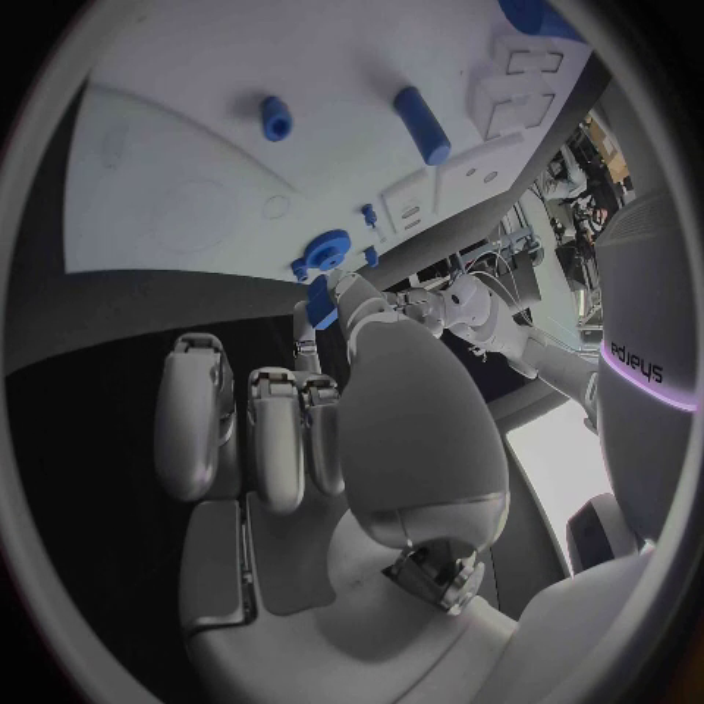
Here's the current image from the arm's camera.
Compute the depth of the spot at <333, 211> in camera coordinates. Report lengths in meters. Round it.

0.18 meters

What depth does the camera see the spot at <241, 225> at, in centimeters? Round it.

13 centimeters

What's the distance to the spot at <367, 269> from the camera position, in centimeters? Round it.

42 centimeters

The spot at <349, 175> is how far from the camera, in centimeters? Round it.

14 centimeters

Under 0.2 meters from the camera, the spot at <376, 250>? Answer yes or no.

no

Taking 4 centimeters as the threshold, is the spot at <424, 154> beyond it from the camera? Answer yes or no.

yes

